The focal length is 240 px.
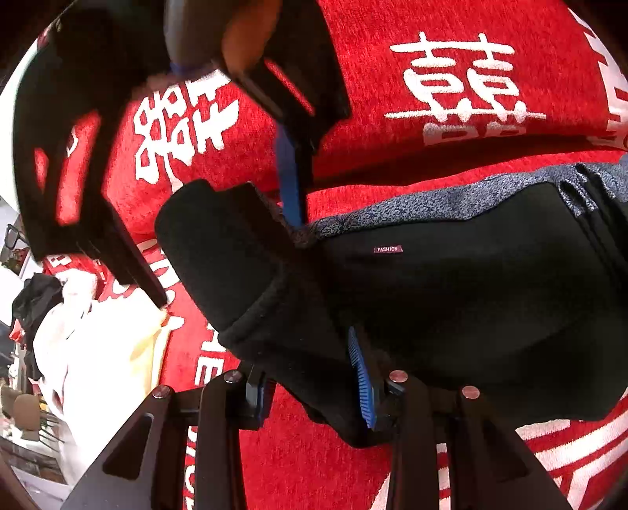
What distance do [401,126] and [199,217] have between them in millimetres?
248

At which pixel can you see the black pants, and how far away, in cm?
(451, 313), 15.1 cm

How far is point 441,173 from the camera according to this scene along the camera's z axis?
0.245 meters

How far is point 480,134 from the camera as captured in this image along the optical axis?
0.212 m

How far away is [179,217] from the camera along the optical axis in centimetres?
6.9

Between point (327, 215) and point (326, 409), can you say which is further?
point (327, 215)

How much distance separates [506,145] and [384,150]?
17.1cm

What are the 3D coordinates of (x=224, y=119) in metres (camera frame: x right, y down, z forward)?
(-0.108, -0.174, 0.233)

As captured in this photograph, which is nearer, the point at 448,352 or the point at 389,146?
the point at 448,352

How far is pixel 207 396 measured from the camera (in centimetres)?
6.5

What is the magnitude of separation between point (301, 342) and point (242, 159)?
248mm

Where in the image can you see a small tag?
(387, 248)

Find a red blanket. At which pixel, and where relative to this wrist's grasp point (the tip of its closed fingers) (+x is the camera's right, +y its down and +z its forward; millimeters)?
(392, 129), offset (86, -188, 99)

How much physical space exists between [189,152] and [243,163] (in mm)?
79

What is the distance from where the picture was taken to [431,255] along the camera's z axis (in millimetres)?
180

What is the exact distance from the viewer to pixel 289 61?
80mm

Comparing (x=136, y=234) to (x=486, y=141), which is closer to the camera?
(x=486, y=141)

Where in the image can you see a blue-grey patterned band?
[411, 207]

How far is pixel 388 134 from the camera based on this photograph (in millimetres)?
233

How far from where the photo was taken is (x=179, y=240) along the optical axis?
0.069m

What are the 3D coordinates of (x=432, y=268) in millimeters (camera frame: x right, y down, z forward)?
(92, 1, 175)
